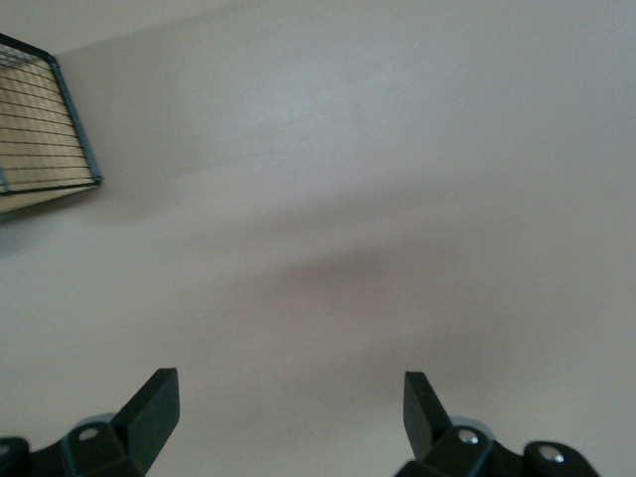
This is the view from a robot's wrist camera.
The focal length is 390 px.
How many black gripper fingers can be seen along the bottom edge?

Two

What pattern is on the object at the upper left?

A grid of dark wires

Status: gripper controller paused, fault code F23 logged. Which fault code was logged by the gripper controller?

The gripper controller logged fault code F23.

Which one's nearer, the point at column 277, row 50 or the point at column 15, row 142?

The point at column 15, row 142

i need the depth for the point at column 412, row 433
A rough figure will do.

135 mm

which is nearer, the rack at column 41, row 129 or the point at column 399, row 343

The rack at column 41, row 129

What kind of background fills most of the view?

A plain, pale surface with soft shadows fills most of the view.

